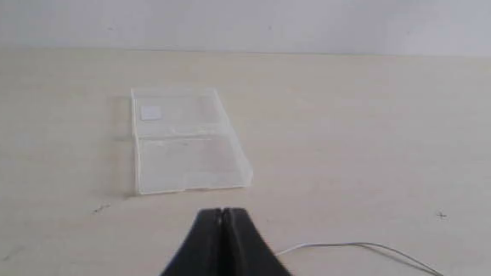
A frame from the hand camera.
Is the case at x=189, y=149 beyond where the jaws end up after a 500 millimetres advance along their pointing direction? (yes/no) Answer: no
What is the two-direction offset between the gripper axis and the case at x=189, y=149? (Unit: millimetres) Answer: 32 millimetres to the left, 112 millimetres down
